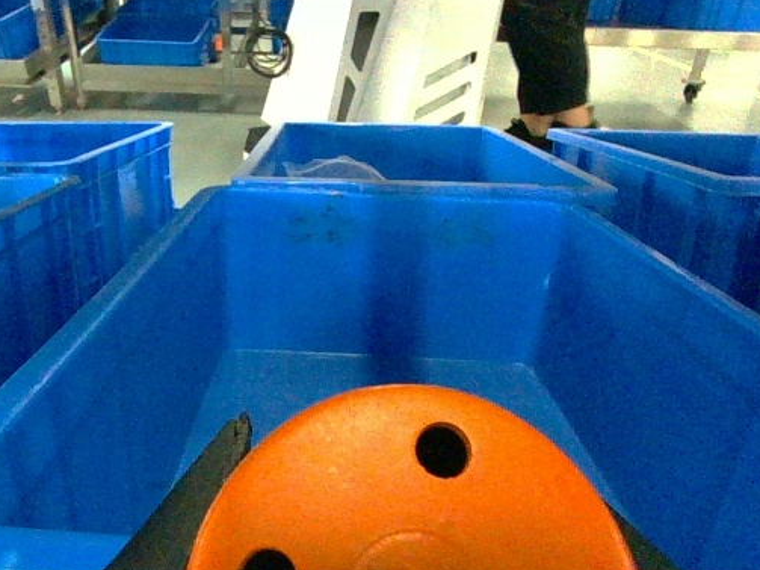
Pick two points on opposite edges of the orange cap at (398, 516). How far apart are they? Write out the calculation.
Physical span ≈ 4.3 cm
Edges: (204, 516), (614, 516)
Span in pixels = 614 - 204 = 410 px
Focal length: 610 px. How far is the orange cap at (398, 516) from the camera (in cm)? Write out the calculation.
Depth = focal length · physical span / span in pixels = 610 · 4.3 / 410 = 6.4 cm
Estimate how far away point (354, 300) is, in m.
0.556
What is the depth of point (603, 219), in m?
0.477
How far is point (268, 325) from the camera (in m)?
0.568
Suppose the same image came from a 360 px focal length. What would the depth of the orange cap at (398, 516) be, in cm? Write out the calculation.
Depth = focal length · physical span / span in pixels = 360 · 4.3 / 410 = 3.8 cm
